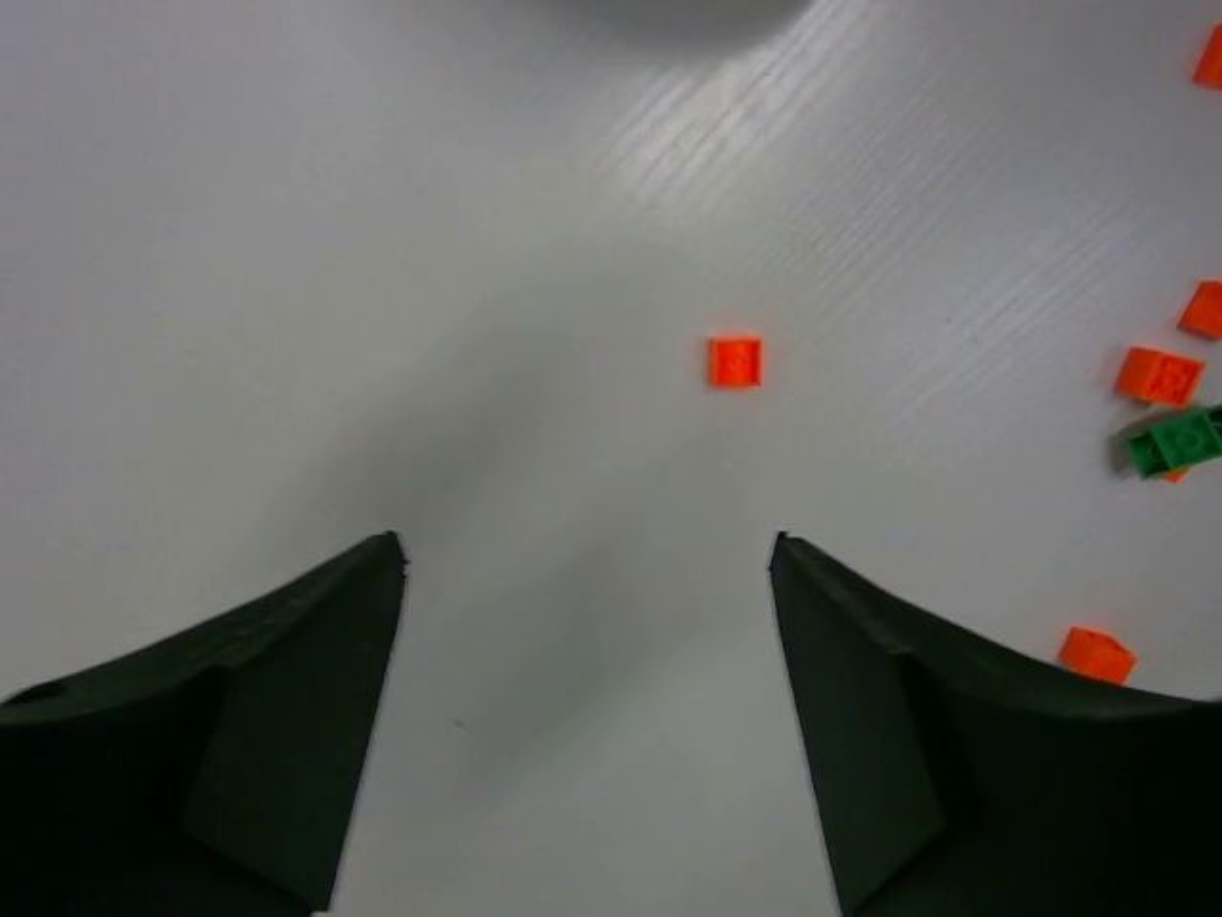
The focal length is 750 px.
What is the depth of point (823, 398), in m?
0.254
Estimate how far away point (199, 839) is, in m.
0.078
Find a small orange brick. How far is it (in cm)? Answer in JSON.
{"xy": [1156, 377], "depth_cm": 24.0}
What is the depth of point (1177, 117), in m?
0.229
